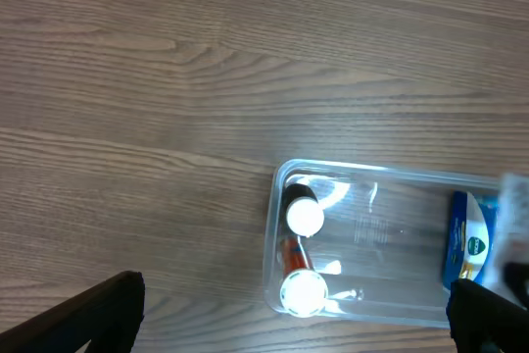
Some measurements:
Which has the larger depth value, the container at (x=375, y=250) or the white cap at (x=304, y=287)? I'd go with the container.
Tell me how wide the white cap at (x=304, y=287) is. 2.7 cm wide.
